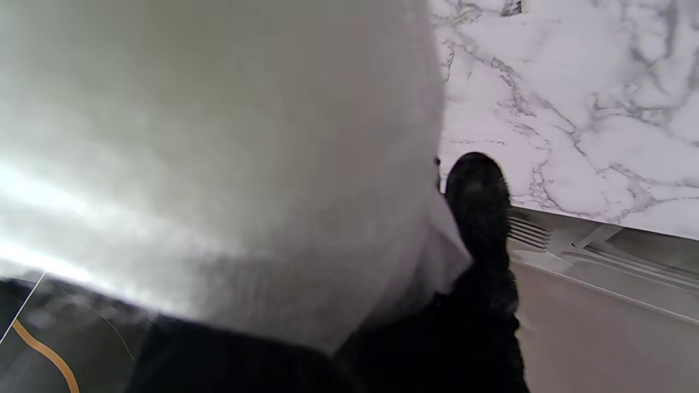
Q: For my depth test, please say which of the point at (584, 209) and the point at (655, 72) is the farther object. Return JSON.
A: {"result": "point at (584, 209)"}
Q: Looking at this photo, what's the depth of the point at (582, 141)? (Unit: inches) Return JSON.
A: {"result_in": 9}
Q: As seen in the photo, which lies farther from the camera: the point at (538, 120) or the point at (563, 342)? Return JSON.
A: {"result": "point at (563, 342)"}
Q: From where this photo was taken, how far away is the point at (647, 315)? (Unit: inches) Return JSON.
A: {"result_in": 13}
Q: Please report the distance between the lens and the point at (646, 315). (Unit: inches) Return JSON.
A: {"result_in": 13}
